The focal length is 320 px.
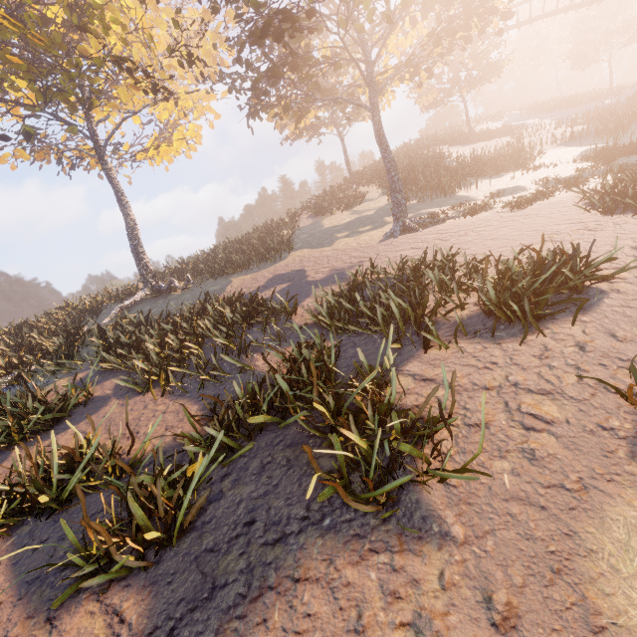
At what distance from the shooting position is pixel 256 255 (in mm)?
20234

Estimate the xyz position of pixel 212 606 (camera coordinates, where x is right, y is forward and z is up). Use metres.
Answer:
(-1.07, 3.22, -2.91)

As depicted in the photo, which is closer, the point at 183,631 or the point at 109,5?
the point at 183,631

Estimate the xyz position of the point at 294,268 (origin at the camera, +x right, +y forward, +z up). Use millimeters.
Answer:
(-1278, 16688, 2633)

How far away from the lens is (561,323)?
604 cm

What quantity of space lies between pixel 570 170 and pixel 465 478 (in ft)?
75.6

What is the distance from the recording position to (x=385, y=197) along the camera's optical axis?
87.4 feet

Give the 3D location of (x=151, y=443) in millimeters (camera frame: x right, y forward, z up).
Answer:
(-3227, 6164, -2417)

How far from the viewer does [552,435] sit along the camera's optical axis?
4090mm

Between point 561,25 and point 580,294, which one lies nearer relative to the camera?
point 580,294

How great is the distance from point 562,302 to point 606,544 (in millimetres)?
4731

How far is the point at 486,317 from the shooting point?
6.95 m

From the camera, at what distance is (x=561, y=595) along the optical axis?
108 inches

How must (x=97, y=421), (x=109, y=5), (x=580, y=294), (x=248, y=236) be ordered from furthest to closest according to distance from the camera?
1. (x=248, y=236)
2. (x=109, y=5)
3. (x=97, y=421)
4. (x=580, y=294)

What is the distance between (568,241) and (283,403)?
390 inches

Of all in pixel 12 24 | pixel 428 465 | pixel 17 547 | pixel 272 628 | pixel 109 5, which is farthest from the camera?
pixel 109 5

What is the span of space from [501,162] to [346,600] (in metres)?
29.0

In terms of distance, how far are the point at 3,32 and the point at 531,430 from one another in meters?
22.5

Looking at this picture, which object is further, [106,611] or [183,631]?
[106,611]

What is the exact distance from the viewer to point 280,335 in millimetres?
9008

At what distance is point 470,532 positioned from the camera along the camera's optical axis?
3.29m

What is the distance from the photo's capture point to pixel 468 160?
88.5 ft

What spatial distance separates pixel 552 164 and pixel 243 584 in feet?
88.6
